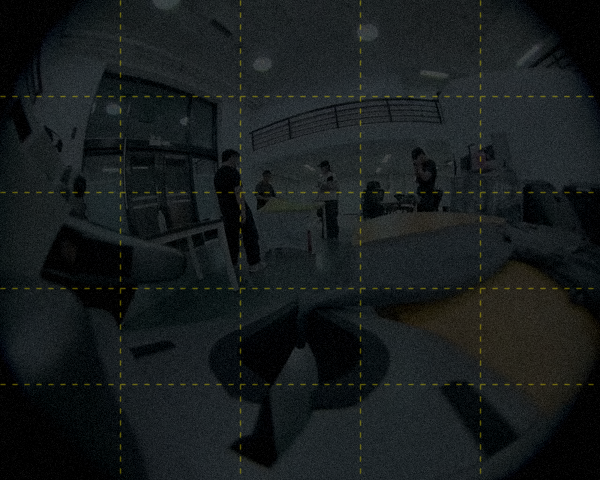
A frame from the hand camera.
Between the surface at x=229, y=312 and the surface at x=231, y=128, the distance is 509cm.
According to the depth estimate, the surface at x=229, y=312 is 106cm from the camera.
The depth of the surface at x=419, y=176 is 161cm.
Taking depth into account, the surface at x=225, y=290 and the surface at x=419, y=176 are 293cm apart.
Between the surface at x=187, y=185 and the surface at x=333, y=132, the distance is 416cm.
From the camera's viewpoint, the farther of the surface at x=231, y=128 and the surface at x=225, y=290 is the surface at x=231, y=128.
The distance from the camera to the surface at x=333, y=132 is 341cm.
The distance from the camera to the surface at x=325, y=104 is 334cm.
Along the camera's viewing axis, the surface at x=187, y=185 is 297cm out.
